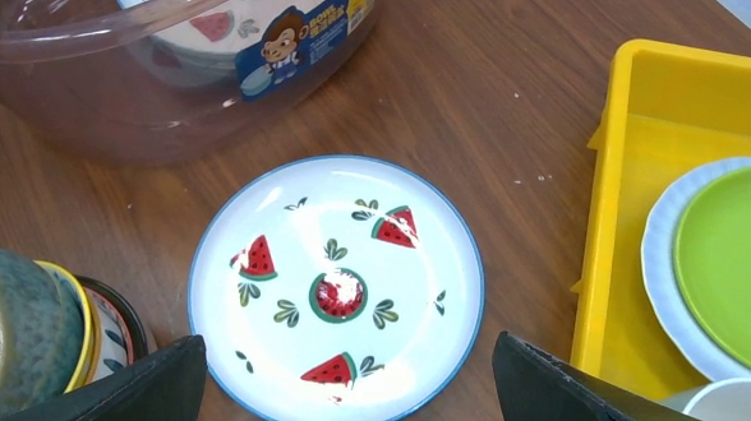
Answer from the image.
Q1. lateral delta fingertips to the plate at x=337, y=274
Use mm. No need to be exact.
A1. 9 millimeters left.

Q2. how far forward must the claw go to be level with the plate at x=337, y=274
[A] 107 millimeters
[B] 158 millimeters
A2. [B] 158 millimeters

